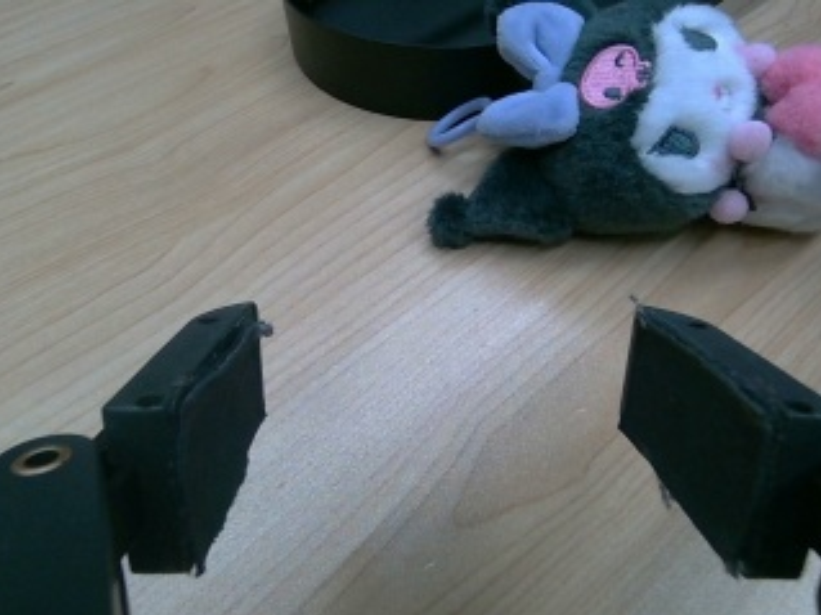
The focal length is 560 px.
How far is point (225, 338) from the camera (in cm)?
8.7
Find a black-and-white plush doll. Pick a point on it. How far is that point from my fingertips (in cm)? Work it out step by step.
Where the fingertips would meet: pixel (439, 346), depth ≈ 11.4 cm
Black-and-white plush doll: pixel (631, 129), depth ≈ 15.1 cm
Ahead = object depth - fingertip depth = 15.1 - 11.4 = 3.7 cm
Right of the fingertips ≈ 5.6 cm
Down from the fingertips ≈ -5.6 cm
Distance = √(ahead² + right² + down²) = √(3.7² + 5.6² + (-5.6)²) = 8.7 cm
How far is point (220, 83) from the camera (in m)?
0.250
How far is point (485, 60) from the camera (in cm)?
20.4
